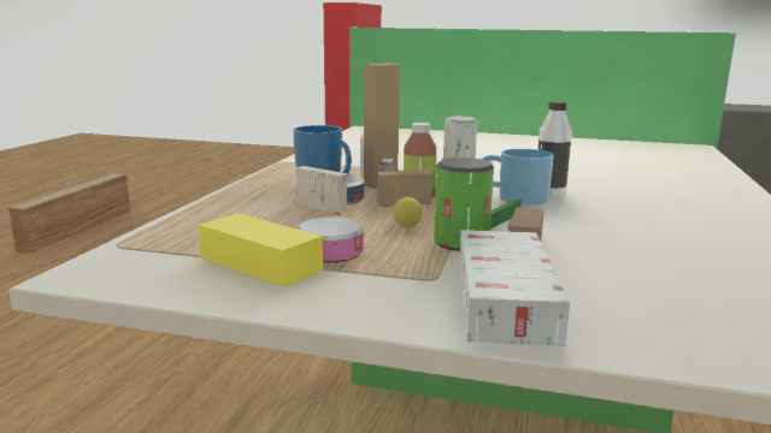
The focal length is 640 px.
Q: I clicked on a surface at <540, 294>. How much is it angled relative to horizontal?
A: approximately 0 deg
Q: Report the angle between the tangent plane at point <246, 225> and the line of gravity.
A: approximately 90 deg
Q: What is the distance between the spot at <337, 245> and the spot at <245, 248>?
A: approximately 11 cm
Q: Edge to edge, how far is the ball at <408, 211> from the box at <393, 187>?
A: approximately 9 cm
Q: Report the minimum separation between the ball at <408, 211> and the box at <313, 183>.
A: approximately 9 cm
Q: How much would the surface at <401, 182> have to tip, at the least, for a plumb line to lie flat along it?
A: approximately 0 deg
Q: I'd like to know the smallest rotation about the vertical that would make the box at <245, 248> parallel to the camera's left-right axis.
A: approximately 37 deg
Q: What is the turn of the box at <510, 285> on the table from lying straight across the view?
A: approximately 86 deg
